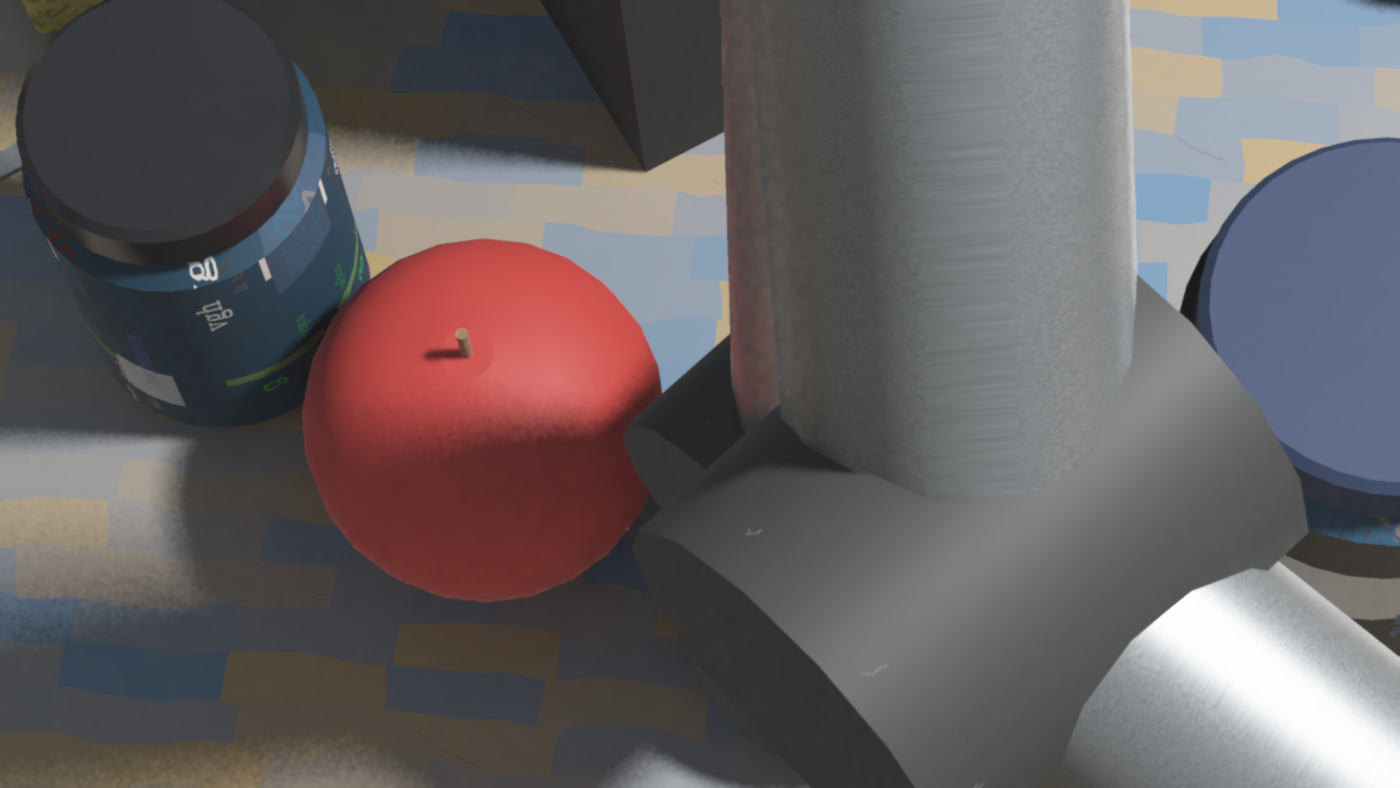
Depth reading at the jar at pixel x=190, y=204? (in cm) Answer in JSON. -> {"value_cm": 78.7}
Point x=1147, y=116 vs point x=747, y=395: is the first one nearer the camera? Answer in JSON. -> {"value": false}
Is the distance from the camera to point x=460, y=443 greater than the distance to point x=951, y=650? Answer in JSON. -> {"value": true}
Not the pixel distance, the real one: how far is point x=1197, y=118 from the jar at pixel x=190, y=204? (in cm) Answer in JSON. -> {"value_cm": 24.4}
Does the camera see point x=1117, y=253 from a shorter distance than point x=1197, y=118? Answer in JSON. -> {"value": true}
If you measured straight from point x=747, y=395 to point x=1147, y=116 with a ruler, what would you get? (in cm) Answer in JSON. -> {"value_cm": 21.7}
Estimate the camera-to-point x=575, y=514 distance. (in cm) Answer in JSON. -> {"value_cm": 80.8}
